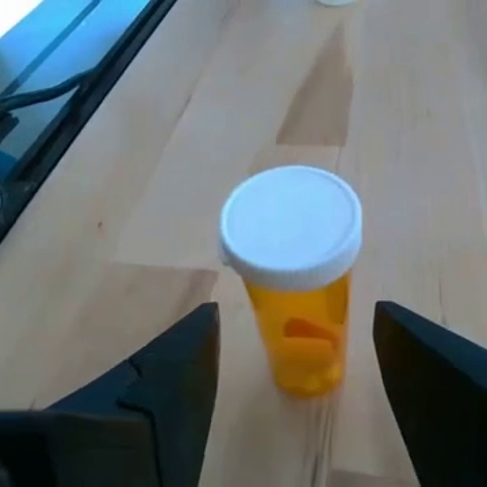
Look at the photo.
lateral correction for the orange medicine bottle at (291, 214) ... left: 0.5 cm
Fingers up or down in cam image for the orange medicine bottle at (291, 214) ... up
